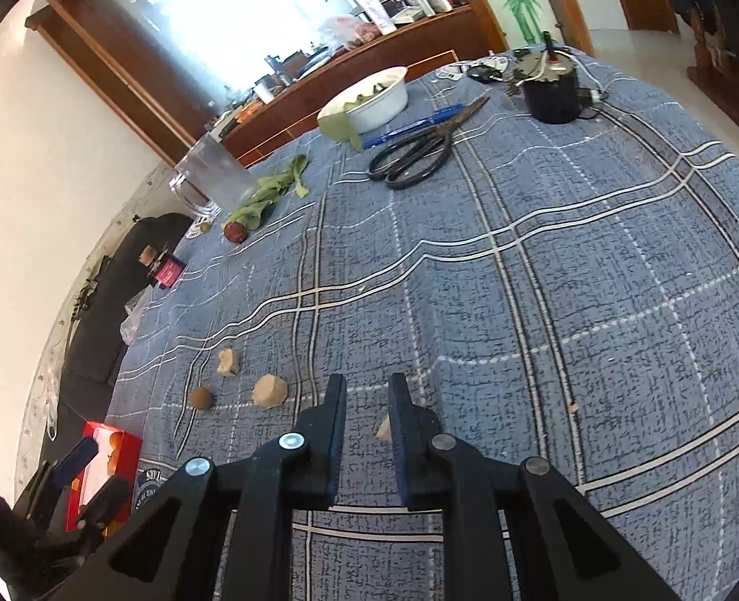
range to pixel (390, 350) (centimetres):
18.0
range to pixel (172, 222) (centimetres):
122.9
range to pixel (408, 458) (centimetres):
7.1
